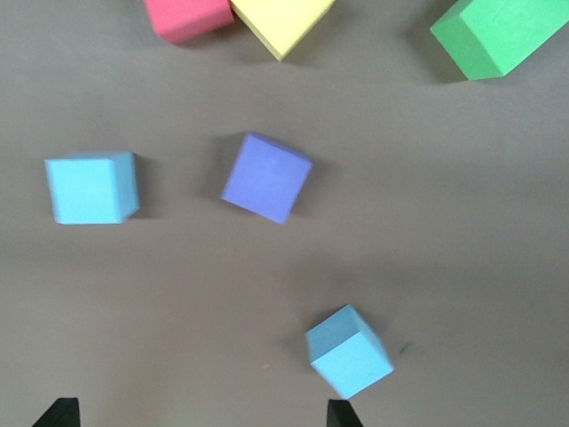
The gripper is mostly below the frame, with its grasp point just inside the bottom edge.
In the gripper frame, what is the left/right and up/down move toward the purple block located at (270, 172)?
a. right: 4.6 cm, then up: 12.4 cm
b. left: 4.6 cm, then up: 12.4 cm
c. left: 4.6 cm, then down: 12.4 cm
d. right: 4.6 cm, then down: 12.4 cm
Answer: a
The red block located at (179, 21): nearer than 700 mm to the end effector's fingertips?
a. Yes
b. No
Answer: a
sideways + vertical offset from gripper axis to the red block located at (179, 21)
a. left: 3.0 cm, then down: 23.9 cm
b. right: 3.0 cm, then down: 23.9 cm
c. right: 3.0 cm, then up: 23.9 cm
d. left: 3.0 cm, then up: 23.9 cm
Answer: d
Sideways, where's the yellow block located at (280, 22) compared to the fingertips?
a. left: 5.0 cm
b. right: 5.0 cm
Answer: b
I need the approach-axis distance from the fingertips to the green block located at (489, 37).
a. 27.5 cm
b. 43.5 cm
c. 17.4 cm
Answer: c
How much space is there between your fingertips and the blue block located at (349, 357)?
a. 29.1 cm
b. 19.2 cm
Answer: a
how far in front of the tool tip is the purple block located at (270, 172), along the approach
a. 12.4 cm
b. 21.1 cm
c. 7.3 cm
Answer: b
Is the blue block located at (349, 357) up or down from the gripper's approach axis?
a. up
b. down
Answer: b
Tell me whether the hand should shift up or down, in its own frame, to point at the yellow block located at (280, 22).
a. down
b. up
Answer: b
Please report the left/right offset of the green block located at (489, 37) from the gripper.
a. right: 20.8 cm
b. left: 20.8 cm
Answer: a
